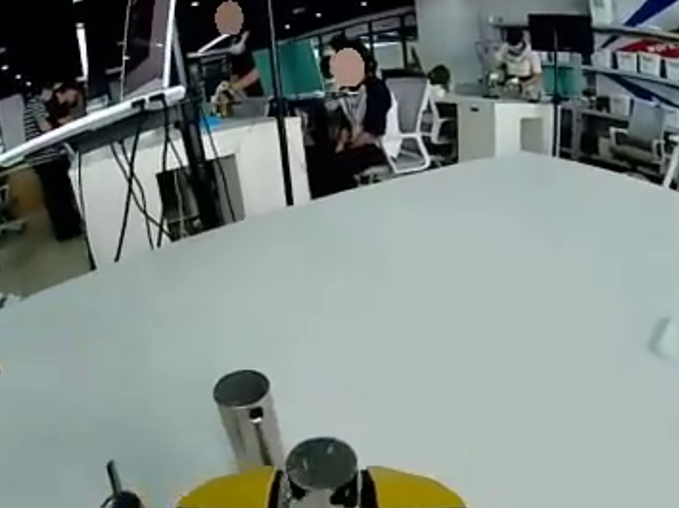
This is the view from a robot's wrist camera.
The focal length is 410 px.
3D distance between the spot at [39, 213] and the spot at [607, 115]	6.46m
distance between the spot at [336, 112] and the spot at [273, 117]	0.43m
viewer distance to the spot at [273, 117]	2.10m
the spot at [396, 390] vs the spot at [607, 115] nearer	the spot at [396, 390]
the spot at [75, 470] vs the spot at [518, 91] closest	the spot at [75, 470]
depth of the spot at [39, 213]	3.33m
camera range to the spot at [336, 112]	2.34m
